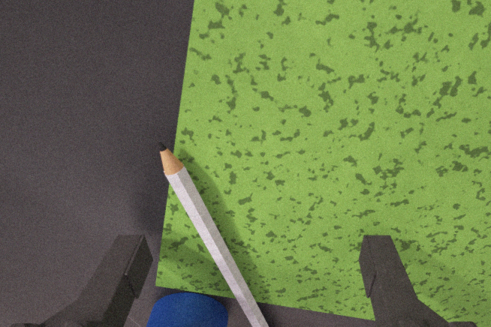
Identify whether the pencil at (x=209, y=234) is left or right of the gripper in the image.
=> left
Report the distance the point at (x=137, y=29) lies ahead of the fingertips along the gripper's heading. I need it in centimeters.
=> 1.0
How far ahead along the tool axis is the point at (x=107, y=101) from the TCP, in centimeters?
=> 0.9
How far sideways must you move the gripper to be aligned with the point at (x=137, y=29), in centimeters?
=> 2.8 to the left
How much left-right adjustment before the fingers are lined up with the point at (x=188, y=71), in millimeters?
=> 15 to the left
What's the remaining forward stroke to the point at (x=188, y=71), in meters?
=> 0.008
